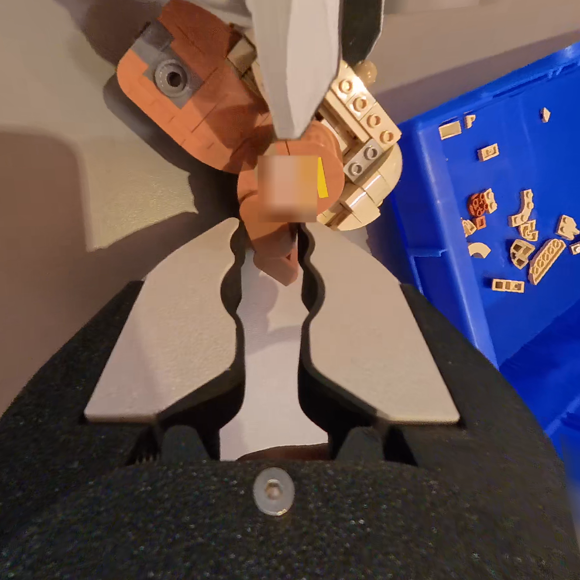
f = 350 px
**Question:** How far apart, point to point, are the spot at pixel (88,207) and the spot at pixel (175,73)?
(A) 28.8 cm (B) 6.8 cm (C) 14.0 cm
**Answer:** B

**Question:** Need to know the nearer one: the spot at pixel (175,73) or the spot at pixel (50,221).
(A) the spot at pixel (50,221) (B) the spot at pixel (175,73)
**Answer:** B

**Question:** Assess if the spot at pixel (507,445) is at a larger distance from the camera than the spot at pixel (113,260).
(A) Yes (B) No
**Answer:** B

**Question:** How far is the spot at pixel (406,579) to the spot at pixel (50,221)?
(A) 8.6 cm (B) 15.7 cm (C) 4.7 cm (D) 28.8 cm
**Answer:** B

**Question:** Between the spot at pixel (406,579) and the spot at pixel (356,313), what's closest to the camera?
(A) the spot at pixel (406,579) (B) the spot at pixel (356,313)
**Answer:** A

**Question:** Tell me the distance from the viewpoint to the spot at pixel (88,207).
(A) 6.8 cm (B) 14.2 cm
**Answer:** B

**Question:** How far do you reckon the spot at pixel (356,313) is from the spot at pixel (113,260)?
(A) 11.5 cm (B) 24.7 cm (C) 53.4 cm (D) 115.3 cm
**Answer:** A

